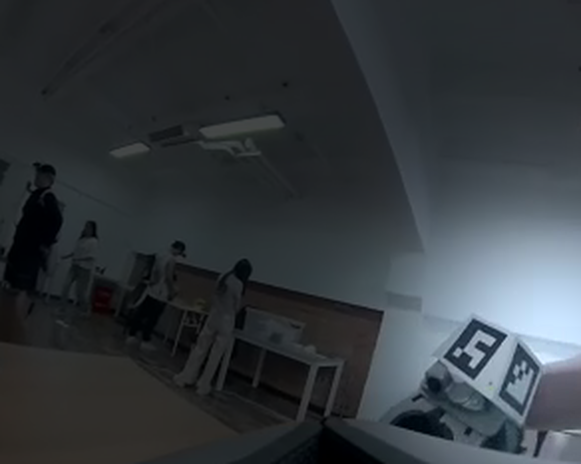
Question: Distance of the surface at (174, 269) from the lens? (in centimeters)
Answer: 423 cm.

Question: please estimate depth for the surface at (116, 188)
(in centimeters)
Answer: 574 cm.

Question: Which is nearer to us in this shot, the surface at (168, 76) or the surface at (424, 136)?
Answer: The surface at (424, 136).

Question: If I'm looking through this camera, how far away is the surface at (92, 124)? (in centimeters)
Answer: 514 cm.

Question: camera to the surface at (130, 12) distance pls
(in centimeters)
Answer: 271 cm.

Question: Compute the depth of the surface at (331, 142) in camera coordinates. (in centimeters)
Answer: 370 cm.

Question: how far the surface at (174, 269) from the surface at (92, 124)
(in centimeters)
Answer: 345 cm.

